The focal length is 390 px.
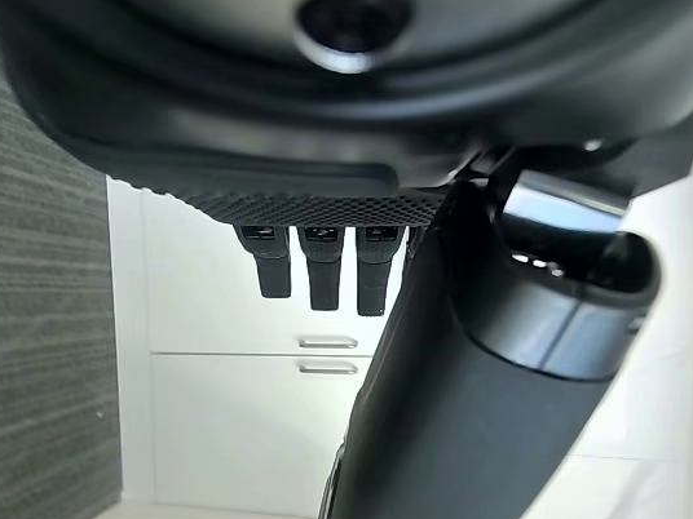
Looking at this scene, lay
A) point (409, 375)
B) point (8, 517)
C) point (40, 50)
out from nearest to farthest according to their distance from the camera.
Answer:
point (40, 50)
point (409, 375)
point (8, 517)

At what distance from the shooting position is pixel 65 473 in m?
0.82

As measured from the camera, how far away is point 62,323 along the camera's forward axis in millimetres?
839

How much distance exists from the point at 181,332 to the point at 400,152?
96.1 centimetres

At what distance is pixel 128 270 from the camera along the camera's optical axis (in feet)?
3.09

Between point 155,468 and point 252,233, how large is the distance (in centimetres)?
105.6

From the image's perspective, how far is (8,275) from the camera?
741 mm

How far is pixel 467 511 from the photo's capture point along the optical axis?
0.07 metres

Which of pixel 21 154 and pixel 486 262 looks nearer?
pixel 486 262

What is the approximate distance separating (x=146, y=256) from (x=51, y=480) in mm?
508

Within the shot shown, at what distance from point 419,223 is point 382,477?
0.06 m

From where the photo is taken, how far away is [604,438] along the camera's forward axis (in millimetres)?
804

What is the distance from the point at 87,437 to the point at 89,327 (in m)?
0.25

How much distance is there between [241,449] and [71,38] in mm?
985

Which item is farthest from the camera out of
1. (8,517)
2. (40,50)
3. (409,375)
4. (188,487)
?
(188,487)

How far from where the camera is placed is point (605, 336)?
5.7cm

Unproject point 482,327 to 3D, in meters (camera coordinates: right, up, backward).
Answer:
(0.022, -0.011, -0.063)

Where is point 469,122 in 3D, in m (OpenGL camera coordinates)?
(0.017, 0.019, -0.057)

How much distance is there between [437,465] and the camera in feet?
0.23

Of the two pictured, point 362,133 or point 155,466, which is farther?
point 155,466

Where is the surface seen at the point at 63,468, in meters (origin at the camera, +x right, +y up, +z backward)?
(-0.605, -0.448, -0.816)

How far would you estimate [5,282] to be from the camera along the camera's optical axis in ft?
2.42

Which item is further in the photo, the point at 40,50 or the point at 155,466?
the point at 155,466
